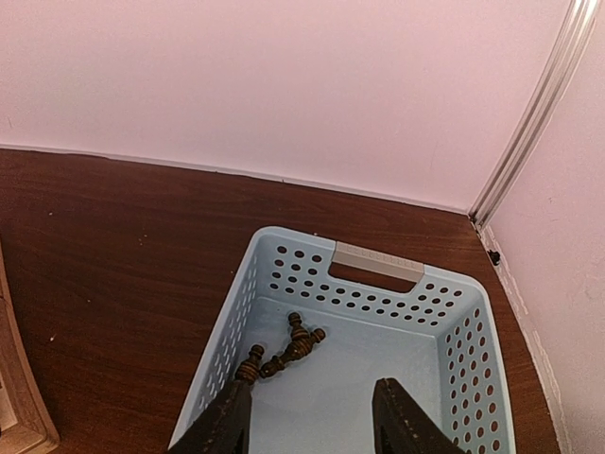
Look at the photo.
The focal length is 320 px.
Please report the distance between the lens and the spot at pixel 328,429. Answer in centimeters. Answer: 21.8cm from the camera.
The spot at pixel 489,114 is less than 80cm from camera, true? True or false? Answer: true
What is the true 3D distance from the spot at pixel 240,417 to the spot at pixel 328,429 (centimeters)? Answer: Approximately 17.6cm.
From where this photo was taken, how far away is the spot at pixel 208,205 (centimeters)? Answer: 38.6cm, roughly.
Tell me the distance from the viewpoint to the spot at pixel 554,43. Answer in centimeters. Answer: Roughly 33.0cm.
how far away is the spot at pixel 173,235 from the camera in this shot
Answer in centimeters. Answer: That's 33.8cm.
